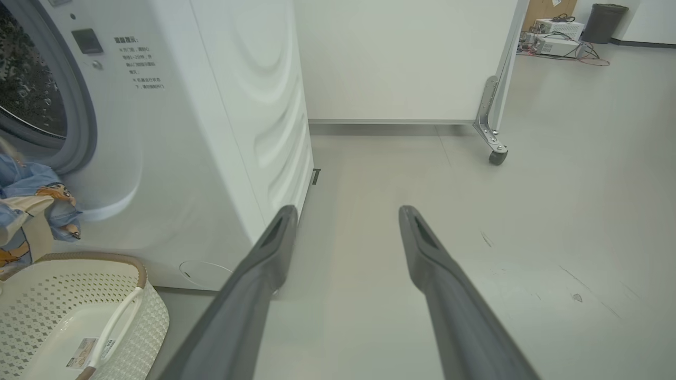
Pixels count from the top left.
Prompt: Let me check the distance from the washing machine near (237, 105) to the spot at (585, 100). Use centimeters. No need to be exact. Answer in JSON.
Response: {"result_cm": 174}

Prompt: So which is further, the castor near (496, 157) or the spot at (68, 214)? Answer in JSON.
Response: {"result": "castor near (496, 157)"}

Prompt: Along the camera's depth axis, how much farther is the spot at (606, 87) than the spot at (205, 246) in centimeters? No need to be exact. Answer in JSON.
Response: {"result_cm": 100}

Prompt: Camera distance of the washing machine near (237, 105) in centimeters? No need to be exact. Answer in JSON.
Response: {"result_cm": 34}

